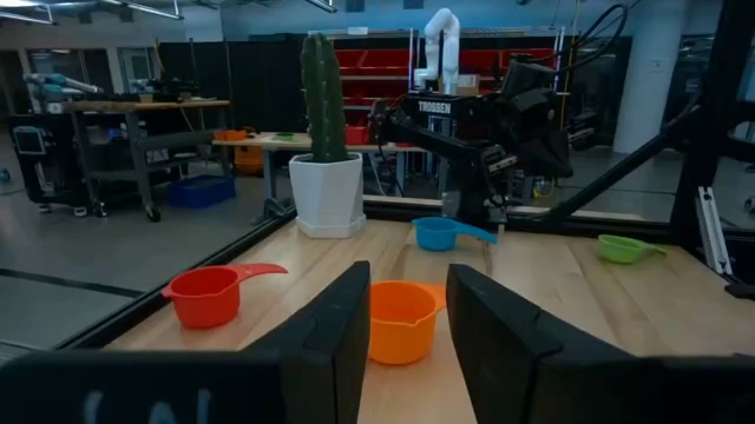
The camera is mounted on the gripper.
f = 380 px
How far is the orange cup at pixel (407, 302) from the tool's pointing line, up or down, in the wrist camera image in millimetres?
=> 171 mm down.
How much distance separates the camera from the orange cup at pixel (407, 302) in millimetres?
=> 410 mm.
